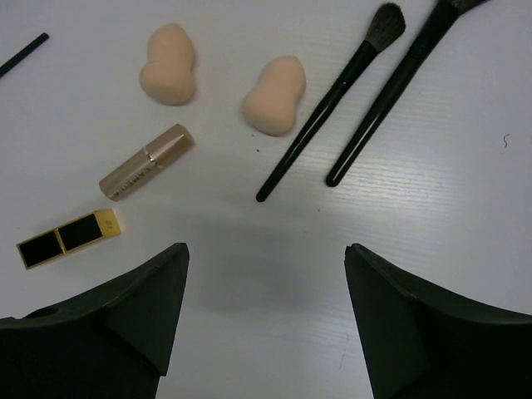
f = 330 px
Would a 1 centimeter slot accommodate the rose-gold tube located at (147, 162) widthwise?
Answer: Nope
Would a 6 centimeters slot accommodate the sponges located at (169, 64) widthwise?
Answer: Yep
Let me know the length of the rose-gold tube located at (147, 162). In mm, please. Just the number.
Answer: 83
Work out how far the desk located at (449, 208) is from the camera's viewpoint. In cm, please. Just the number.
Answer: 24
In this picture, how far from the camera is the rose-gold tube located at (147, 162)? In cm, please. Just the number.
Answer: 25
